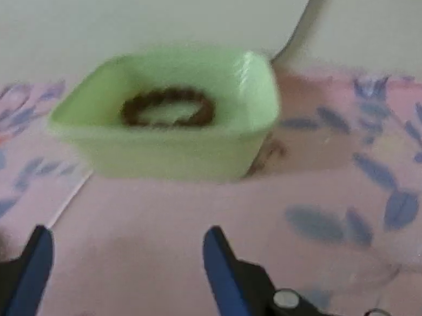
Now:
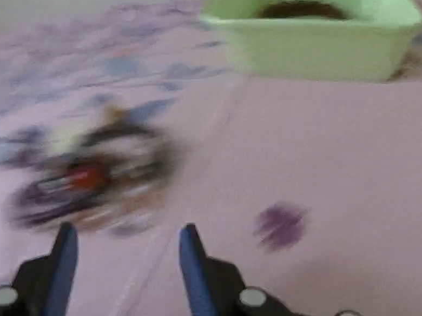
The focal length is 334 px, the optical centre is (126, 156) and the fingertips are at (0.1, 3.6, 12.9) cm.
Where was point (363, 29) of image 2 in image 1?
[206, 138]
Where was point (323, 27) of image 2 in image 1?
[162, 139]
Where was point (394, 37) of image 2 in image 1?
[241, 143]
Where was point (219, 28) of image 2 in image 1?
[59, 137]
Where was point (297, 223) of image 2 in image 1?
out of view
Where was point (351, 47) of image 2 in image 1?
[196, 153]
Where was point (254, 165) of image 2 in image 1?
[70, 276]
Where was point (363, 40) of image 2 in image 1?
[207, 147]
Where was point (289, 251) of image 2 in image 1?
out of view
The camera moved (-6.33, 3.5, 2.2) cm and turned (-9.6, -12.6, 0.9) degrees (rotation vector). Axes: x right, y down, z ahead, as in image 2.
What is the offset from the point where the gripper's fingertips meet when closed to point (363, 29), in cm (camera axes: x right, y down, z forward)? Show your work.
Same point in image 1: (206, 138)
Lens distortion: too large to triangulate
Depth ≈ 16.2 cm
Right of the camera ≈ 15.2 cm
Down from the camera ≈ -8.1 cm
From the fingertips = (right, down, depth) - fingertips = (15.2, -8.1, 16.2) - (0.1, 3.6, 12.9) = (15.1, -11.7, 3.3) cm
Between the fingers? no
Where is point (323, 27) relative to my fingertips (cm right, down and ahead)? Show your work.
Same point in image 1: (162, 139)
Lens distortion: too large to triangulate
Depth ≈ 17.8 cm
Right of the camera ≈ 12.8 cm
Down from the camera ≈ -8.4 cm
From the fingertips = (right, down, depth) - fingertips = (12.8, -8.4, 17.8) - (0.1, 3.6, 12.9) = (12.7, -12.0, 4.9) cm
Between the fingers? no
